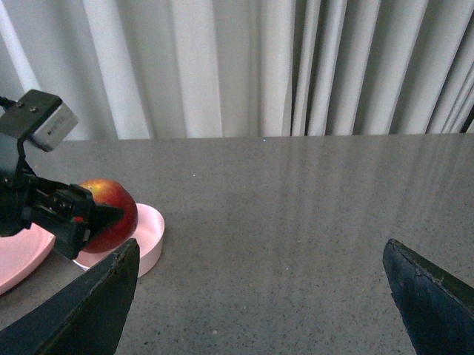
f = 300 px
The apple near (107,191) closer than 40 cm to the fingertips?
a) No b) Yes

b)

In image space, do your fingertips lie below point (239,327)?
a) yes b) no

b)

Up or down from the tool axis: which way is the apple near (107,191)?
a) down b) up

a)

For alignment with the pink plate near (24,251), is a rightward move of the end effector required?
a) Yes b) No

b)

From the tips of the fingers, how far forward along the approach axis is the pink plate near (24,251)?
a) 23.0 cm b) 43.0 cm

a)

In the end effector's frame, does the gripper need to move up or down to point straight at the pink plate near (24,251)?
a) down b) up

a)

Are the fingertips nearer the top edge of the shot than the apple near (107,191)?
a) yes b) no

b)

